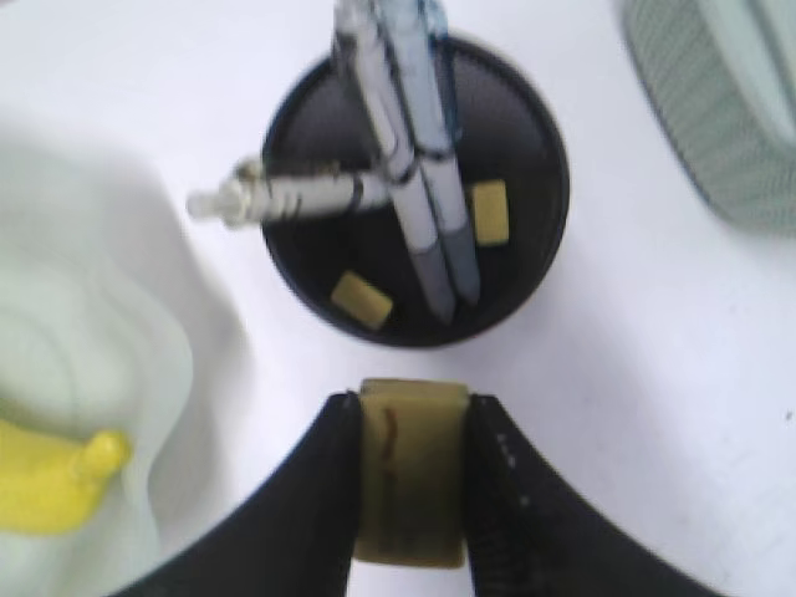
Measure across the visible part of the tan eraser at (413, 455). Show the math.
Real span ≈ 3.4 cm
Opposite edges: (409, 566), (416, 381)
Apparent span = √((416 - 409)² + (566 - 381)²) = 185 px
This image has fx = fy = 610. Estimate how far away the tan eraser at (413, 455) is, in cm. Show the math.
Distance from the camera = focal length · real span / apparent span = 610 · 3.4 / 185 = 11.2 cm
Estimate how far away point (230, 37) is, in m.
0.271
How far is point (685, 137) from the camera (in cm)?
24.2
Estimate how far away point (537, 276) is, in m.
0.162
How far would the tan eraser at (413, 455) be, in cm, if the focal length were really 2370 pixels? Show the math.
Distance from the camera = focal length · real span / apparent span = 2370 · 3.4 / 185 = 43.6 cm
